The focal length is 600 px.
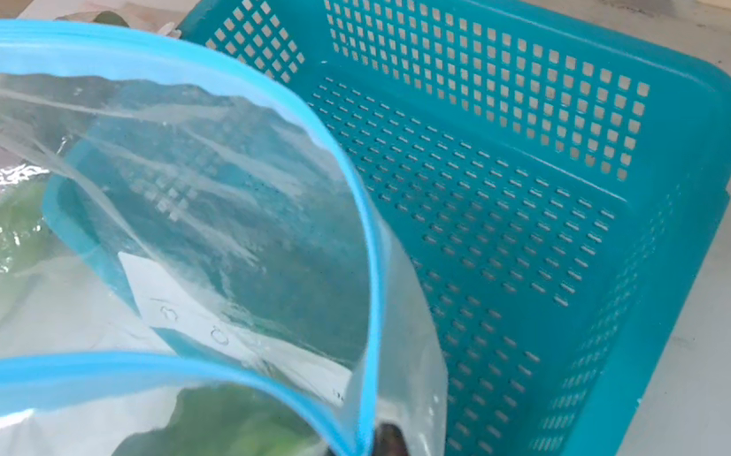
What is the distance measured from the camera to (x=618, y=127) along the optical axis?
0.351m

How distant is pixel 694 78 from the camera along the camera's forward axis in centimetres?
29.8

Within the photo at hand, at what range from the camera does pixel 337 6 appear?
0.434 meters

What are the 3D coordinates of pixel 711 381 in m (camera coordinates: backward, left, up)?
(-0.342, -0.186, -0.074)

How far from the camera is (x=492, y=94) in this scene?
0.396 meters

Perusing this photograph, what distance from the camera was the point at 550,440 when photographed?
11.25 inches

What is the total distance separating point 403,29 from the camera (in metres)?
0.405

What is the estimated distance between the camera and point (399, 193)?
0.431 m

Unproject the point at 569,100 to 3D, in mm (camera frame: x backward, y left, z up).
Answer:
(-359, -124, 75)

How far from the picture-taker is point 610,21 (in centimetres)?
44.3

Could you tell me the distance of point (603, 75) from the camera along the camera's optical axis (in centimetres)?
33.2

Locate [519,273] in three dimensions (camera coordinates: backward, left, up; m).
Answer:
(-0.387, -0.097, -0.023)
